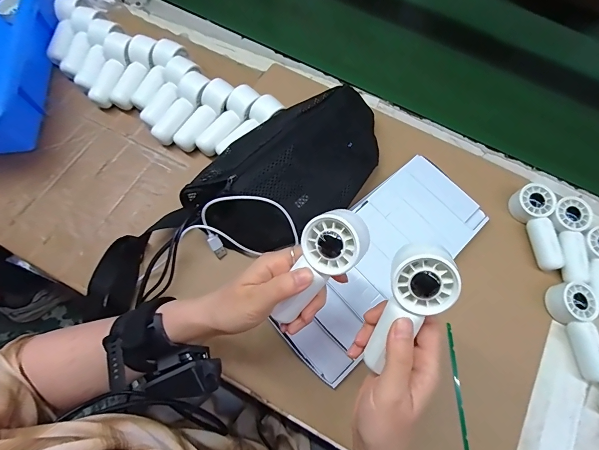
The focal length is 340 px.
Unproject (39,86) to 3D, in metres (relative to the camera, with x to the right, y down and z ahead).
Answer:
(-0.365, -0.196, 0.523)

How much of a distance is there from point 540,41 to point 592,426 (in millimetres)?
831

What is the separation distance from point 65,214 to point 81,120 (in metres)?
0.144

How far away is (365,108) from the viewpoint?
18.34 inches

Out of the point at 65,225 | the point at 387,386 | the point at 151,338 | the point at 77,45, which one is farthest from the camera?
the point at 77,45

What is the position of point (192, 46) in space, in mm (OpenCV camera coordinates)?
(-169, -288, 568)

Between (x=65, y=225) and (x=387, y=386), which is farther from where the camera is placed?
(x=65, y=225)

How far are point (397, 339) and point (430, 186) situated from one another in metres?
0.273

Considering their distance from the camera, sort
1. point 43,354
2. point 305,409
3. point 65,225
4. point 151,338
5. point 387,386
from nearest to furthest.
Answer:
point 387,386 → point 151,338 → point 43,354 → point 305,409 → point 65,225

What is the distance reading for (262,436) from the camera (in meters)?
0.469

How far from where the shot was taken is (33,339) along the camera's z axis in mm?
346

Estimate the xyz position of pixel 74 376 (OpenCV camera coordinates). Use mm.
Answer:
(-202, 137, 332)

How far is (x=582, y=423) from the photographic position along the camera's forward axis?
1.164 ft

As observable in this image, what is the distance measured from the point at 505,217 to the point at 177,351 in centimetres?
43.0

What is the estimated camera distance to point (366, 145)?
470 mm

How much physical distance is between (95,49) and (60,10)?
0.292ft

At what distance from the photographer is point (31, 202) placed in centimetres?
47.3

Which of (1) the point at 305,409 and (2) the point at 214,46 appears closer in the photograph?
(1) the point at 305,409

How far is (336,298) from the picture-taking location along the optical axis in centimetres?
40.6

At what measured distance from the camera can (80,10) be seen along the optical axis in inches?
20.71

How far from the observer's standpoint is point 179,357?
32.1cm

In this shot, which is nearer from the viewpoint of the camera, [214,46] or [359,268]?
[359,268]

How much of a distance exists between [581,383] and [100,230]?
61.5cm
